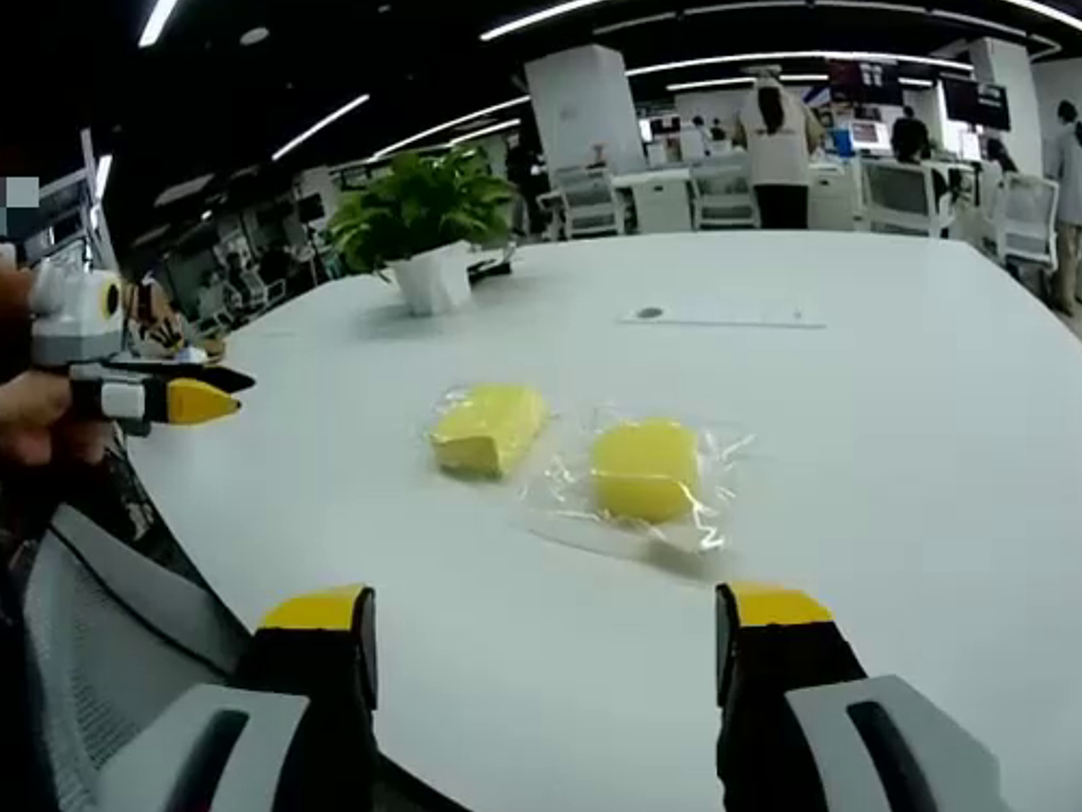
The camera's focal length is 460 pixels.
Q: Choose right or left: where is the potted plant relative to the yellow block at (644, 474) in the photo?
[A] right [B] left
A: [B] left
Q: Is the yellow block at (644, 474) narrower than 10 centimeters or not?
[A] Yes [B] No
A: [A] Yes
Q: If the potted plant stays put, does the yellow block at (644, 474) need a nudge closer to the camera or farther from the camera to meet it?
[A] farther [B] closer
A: [A] farther
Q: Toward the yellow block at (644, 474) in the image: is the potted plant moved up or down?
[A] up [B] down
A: [B] down
